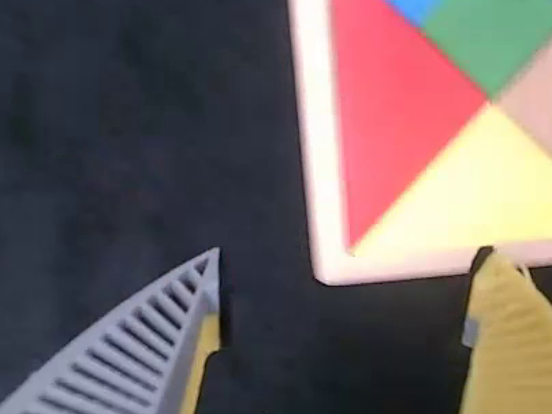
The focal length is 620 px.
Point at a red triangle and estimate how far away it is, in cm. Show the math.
Location: (405, 99)
Opposite edges: (338, 99), (479, 89)
Span in pixels = √((479 - 338)² + (99 - 89)²) = 141 px
True span ≈ 4.7 cm
Distance = focal length · true span / span in pixels = 620 · 4.7 / 141 = 20.7 cm
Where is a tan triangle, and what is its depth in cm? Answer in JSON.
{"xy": [533, 99], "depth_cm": 20.9}
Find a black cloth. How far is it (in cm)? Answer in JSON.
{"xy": [69, 115], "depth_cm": 20.9}
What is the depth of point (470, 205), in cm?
21.9
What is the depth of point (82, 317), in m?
0.230
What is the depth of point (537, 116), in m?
0.211
